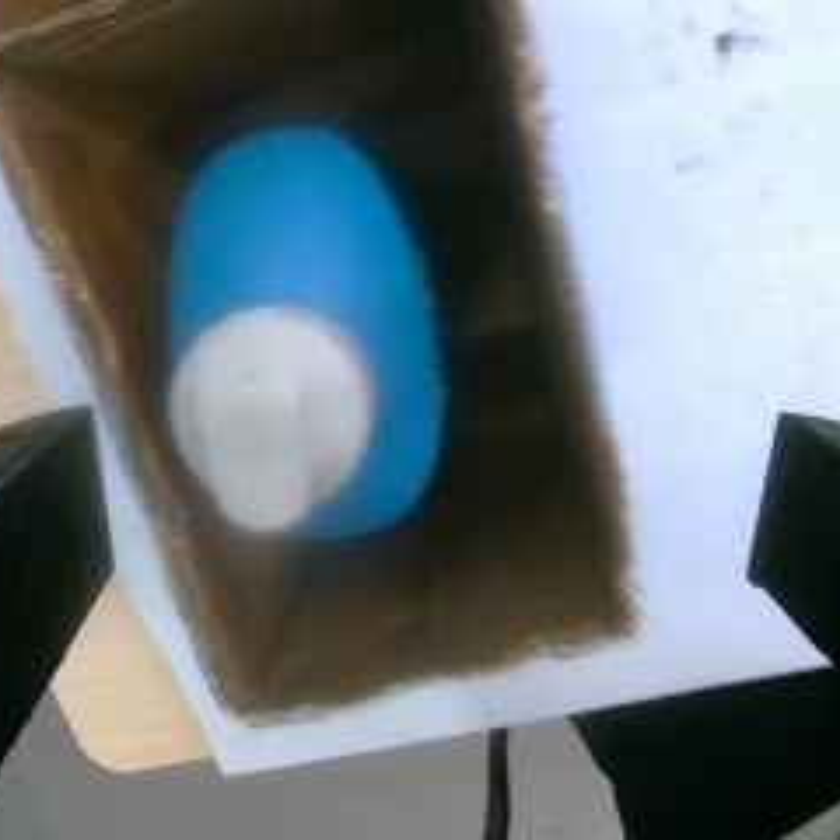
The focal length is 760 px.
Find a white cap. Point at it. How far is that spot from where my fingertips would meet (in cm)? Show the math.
Where the fingertips would meet: at (423, 464), depth ≈ 11.2 cm
White cap: at (274, 390), depth ≈ 11.4 cm
Forward = object depth − fingertip depth = 11.4 − 11.2 = 0.2 cm
Right of the fingertips ≈ -2.2 cm
Down from the fingertips ≈ -1.1 cm
Distance = √(forward² + right² + down²) = √(0.2² + (-2.2)² + (-1.1)²) = 2.5 cm
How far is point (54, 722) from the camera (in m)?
1.334
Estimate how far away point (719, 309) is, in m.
0.286
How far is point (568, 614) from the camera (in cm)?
16.1
